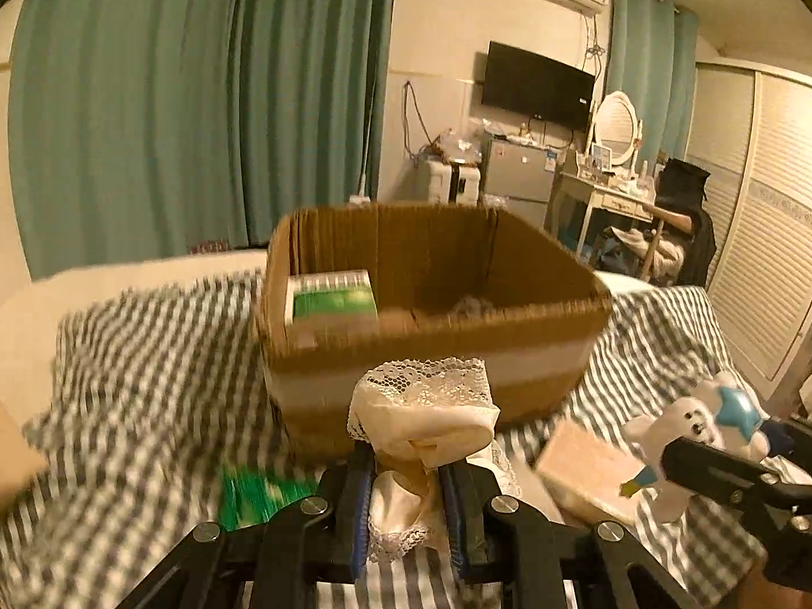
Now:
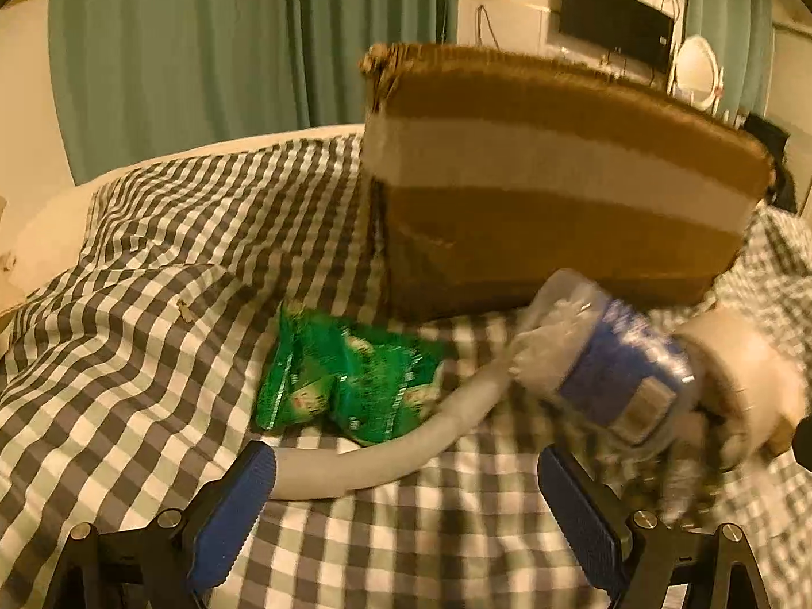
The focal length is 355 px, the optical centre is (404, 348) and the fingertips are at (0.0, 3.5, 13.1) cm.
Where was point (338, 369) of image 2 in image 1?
[263, 509]
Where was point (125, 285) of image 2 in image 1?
[120, 451]
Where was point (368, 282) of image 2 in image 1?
[281, 435]
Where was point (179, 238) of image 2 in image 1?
[141, 392]
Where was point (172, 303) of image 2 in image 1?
[157, 466]
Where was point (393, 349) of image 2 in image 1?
[296, 492]
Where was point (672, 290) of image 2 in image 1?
[524, 417]
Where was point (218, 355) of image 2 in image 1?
[190, 501]
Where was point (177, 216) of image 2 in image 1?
[137, 370]
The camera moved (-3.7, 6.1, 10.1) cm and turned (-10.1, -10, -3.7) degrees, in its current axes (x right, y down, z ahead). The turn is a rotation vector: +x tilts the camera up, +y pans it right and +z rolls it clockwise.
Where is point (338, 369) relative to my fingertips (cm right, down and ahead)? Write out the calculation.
Same point in image 1: (263, 509)
Lens distortion: too large to triangulate
Depth by eye: about 15.6 cm
Right of the camera = (x - centre x) * depth / focal length = (338 - 404) * 15.6 / 355 = -2.9 cm
Down from the camera = (y - centre y) * depth / focal length = (369 - 348) * 15.6 / 355 = 0.9 cm
From the fingertips = (right, down, depth) - fingertips = (-2.9, 0.9, 15.6) - (0.0, 3.5, 13.1) = (-2.9, -2.6, 2.5) cm
Between the fingers? no
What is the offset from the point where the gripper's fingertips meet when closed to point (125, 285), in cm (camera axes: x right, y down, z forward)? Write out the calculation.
Same point in image 1: (120, 451)
Lens distortion: too large to triangulate
Depth by eye: about 14.3 cm
Right of the camera: about -14.9 cm
Down from the camera: about -3.3 cm
From the fingertips = (right, down, depth) - fingertips = (-14.9, -3.3, 14.3) - (0.0, 3.5, 13.1) = (-14.9, -6.8, 1.2) cm
Between the fingers? no
